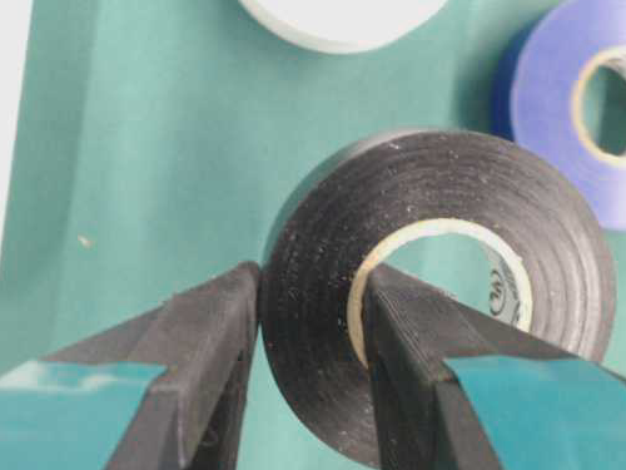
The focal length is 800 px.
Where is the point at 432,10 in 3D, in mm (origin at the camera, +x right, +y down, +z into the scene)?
(35, -65, 235)

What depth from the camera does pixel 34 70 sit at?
23.0cm

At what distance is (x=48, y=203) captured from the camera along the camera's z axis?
0.232 m

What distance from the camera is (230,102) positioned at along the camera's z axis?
24.3cm

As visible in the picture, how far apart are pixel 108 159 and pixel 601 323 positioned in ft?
0.481

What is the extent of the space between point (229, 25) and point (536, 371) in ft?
0.569

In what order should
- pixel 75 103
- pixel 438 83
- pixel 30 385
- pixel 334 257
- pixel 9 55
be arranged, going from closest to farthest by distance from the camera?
pixel 30 385 → pixel 334 257 → pixel 9 55 → pixel 75 103 → pixel 438 83

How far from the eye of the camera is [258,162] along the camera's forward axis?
0.244m

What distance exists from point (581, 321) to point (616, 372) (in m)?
0.055

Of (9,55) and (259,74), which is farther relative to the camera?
(259,74)

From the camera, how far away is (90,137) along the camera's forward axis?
0.234 metres

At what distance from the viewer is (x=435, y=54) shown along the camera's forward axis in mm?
256

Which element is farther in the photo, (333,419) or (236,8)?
(236,8)

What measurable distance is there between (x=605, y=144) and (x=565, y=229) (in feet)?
0.425

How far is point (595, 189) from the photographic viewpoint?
248 millimetres

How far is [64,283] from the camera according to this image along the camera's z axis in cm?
23.3

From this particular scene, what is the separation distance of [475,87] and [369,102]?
0.035 m

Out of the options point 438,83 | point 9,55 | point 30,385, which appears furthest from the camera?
point 438,83

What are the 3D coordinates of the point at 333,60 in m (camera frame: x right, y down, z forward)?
(0.006, -0.054, 0.249)

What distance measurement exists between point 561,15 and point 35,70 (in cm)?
15.8

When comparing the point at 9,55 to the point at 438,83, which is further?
the point at 438,83

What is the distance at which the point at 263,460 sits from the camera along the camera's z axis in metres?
0.246

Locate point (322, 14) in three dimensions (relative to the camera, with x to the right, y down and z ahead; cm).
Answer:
(0.3, -6.3, 23.0)
